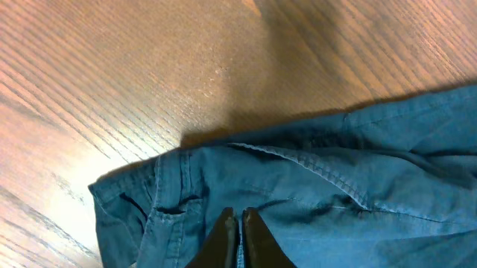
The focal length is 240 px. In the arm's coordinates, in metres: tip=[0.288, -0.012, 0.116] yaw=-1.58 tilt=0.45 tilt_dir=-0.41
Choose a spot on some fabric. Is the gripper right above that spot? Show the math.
Fabric: pixel (356, 179)
Going straight down, the gripper lands at: (216, 172)
Offset right in the image ~ 0.113 m
Offset up in the image ~ -0.008 m
Image right, in the arm's axes = (cos(yaw), sin(yaw)) = (cos(-1.58), sin(-1.58)) = (-0.009, -1.000)
Image up, in the arm's axes = (-sin(yaw), cos(yaw)) = (1.000, -0.009)
Move = offset right * image right + offset up * image up = 0.113 * (-0.009, -1.000) + (-0.008) * (1.000, -0.009) = (-0.009, -0.113) m
New position = tip + move = (0.288, -0.012) + (-0.009, -0.113) = (0.279, -0.125) m
Length of the move = sqrt((-0.009)**2 + (-0.113)**2) = 0.113 m
Lined up (within 0.02 m)? 0.113 >= 0.02, so no
